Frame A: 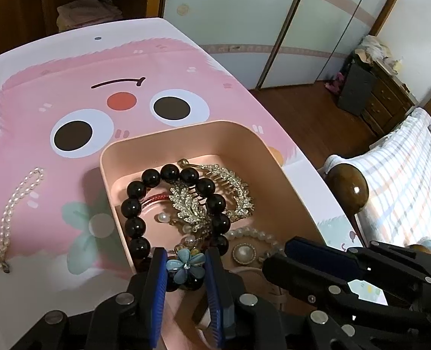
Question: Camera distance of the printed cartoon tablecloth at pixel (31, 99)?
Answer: The camera is 0.215 m from the printed cartoon tablecloth at pixel (31, 99).

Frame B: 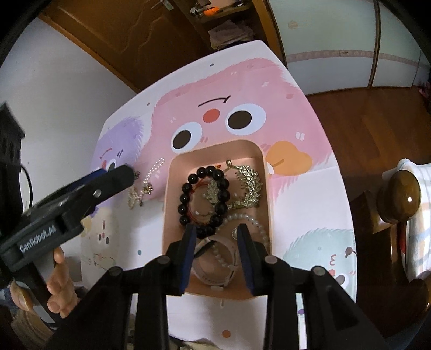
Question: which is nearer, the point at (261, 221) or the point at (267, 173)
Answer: Looks like the point at (267, 173).

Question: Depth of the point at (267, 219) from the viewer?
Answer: It's about 0.184 m away.

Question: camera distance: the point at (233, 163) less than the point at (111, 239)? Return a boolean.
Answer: true

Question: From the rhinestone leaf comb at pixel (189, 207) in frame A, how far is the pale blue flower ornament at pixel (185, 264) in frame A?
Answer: approx 0.054 m

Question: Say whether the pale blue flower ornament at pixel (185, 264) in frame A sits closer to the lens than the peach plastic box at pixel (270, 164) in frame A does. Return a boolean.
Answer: true

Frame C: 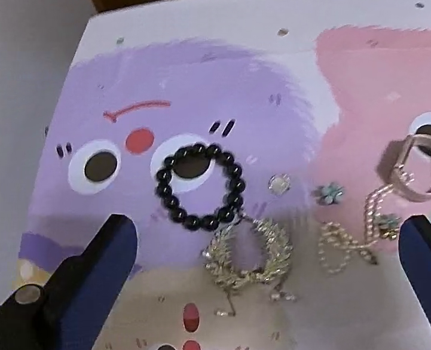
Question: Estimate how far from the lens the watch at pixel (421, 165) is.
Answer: I'd estimate 0.316 m.

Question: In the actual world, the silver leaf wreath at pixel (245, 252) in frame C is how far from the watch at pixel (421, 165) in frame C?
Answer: Around 0.187 m.

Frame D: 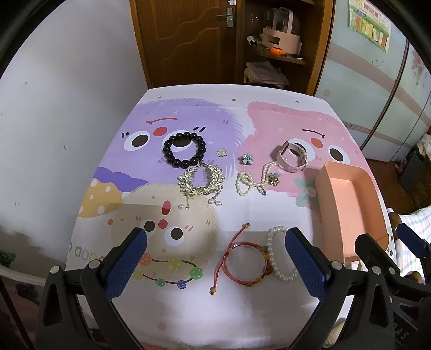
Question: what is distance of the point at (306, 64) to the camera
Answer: About 0.669 m from the camera.

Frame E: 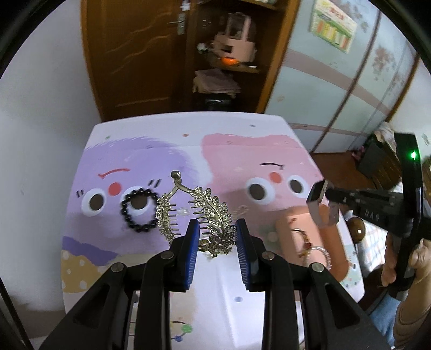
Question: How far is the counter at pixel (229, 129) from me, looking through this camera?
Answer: Around 0.464 m.

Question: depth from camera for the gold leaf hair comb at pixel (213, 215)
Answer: I'd say 0.148 m.

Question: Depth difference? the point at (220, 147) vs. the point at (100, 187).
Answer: It's 0.110 m deeper.

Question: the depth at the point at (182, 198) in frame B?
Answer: Approximately 0.225 m.

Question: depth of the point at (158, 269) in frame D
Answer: Its depth is about 0.199 m.

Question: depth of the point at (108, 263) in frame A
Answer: It's about 0.149 m away.

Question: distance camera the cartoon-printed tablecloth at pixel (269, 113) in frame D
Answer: Roughly 0.394 m from the viewpoint.

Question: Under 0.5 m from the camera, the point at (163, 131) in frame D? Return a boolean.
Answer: true

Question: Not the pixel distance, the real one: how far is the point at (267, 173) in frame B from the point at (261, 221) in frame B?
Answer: Roughly 0.062 m in a straight line.

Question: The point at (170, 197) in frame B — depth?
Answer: Estimated at 0.214 m.

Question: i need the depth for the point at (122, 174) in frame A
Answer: Roughly 0.183 m from the viewpoint.

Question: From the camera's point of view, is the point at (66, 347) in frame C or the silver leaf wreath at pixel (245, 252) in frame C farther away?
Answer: The silver leaf wreath at pixel (245, 252) in frame C.

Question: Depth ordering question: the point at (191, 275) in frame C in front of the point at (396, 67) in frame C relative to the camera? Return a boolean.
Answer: true

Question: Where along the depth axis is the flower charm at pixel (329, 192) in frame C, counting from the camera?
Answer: Roughly 0.319 m from the viewpoint.

